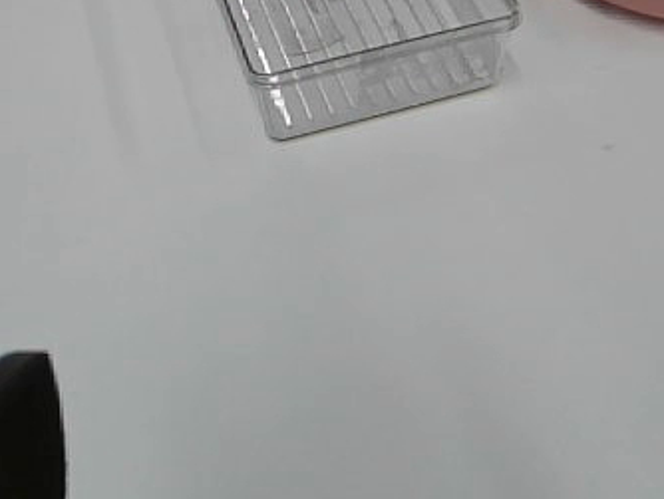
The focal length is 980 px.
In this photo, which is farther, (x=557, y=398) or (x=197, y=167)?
(x=197, y=167)

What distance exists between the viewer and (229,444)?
385 millimetres

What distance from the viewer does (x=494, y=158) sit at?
0.46 m

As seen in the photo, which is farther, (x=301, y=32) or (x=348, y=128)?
(x=301, y=32)

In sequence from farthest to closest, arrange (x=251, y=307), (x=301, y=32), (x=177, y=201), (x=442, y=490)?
(x=301, y=32), (x=177, y=201), (x=251, y=307), (x=442, y=490)

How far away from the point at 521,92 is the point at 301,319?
0.554ft

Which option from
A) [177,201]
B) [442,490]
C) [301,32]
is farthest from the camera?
[301,32]

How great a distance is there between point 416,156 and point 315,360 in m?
0.12

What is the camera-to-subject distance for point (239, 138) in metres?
0.47

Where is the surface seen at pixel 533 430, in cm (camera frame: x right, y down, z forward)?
(7.8, 6.9, 38.3)

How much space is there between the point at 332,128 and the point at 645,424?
19.8 centimetres

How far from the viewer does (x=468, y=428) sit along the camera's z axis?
0.39 meters

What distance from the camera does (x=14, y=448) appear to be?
0.11m

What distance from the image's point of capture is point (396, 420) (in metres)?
0.39

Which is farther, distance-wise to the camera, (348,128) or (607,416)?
(348,128)

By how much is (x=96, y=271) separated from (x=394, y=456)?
6.00 inches

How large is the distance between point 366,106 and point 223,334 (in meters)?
0.14

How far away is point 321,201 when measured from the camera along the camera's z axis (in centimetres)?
45.1

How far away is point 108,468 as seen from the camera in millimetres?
381

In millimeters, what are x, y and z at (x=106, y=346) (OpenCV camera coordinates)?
(-92, 39, 411)

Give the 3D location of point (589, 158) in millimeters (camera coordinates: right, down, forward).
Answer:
(122, -43, 460)

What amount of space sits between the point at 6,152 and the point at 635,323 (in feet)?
0.98

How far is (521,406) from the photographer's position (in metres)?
0.39
